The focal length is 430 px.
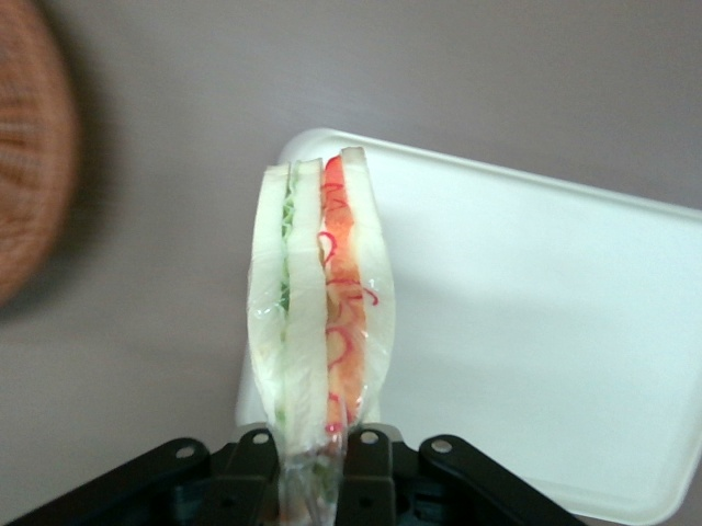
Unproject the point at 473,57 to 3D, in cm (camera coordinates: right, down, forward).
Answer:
(8.7, -15.3, 30.7)

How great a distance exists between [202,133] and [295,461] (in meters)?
0.275

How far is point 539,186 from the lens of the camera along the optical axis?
0.321 metres

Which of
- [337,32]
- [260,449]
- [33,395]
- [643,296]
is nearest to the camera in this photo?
[260,449]

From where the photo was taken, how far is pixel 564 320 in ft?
1.111

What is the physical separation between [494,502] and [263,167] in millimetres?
283

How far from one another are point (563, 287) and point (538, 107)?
0.139m

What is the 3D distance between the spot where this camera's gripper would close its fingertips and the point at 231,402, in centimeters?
22.4

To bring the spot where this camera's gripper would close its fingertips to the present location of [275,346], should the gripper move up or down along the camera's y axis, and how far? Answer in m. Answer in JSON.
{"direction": "up", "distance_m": 0.028}

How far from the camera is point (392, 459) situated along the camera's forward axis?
11.0 cm

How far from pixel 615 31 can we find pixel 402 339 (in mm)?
274

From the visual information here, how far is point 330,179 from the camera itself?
0.176 metres

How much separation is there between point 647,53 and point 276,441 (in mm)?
360

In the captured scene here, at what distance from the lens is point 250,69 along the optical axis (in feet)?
1.022

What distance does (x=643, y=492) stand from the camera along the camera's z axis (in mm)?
364

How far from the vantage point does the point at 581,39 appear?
0.304 m

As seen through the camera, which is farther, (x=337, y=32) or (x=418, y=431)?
(x=418, y=431)

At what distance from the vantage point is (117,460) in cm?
37.1

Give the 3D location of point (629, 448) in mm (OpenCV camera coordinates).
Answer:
(233, 152, 357)

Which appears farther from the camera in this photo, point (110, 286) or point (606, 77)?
point (110, 286)

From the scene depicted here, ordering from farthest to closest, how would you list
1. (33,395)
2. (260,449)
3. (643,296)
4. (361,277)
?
(33,395)
(643,296)
(361,277)
(260,449)

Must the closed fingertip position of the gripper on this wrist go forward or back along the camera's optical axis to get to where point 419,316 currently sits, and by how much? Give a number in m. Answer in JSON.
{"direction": "forward", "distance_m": 0.176}

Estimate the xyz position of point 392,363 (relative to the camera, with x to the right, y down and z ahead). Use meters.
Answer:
(0.031, 0.077, 0.347)

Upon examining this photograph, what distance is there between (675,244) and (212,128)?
0.366 metres

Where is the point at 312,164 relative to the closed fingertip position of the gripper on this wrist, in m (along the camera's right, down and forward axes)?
(-0.006, -0.097, 0.021)

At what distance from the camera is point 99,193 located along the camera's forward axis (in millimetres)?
327

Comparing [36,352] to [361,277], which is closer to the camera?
[361,277]
